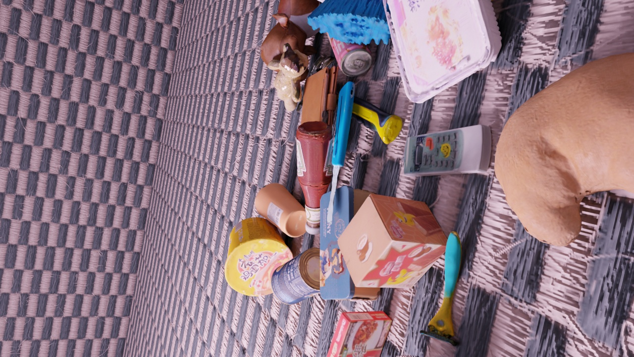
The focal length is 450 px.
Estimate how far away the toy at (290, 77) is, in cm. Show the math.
Opposite edges: (298, 50), (286, 110)
Physical size ~ 11.8 cm
Size in pixels = sqrt((298 - 286)**2 + (110 - 50)**2) = 61 px
Distance = focal length * physical size / size in pixels = 450 * 11.8 / 61 = 87.0 cm
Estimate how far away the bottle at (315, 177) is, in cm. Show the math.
Opposite edges: (313, 121), (313, 234)
Physical size ~ 19.4 cm
Size in pixels = 234 - 121 = 113 px
Distance = focal length * physical size / size in pixels = 450 * 19.4 / 113 = 77.3 cm
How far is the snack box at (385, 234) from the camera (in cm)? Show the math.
Opposite edges: (337, 240), (446, 240)
Physical size ~ 14.0 cm
Size in pixels = 446 - 337 = 109 px
Distance = focal length * physical size / size in pixels = 450 * 14.0 / 109 = 57.8 cm
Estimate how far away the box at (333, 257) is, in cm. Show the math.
Opposite edges: (349, 186), (349, 299)
Physical size ~ 17.4 cm
Size in pixels = 299 - 186 = 113 px
Distance = focal length * physical size / size in pixels = 450 * 17.4 / 113 = 69.3 cm
